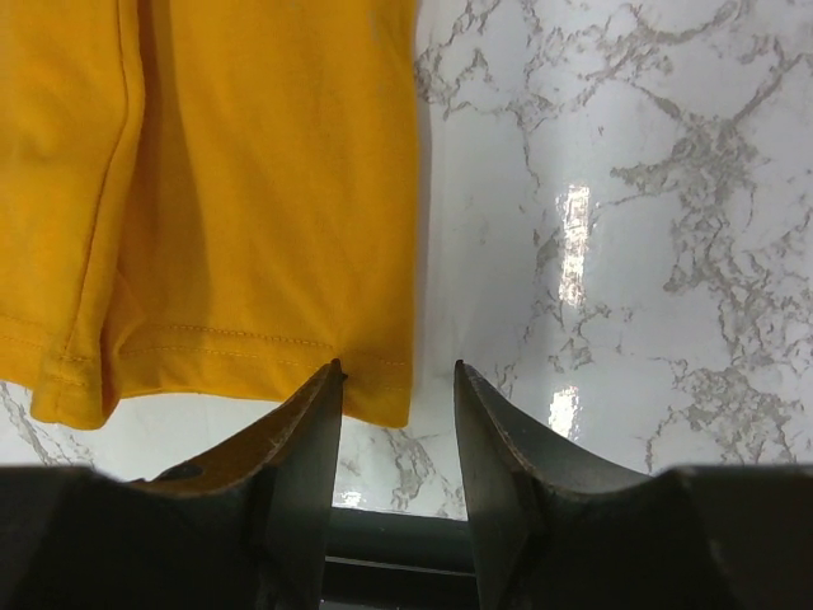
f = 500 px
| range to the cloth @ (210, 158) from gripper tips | 0.084 metres |
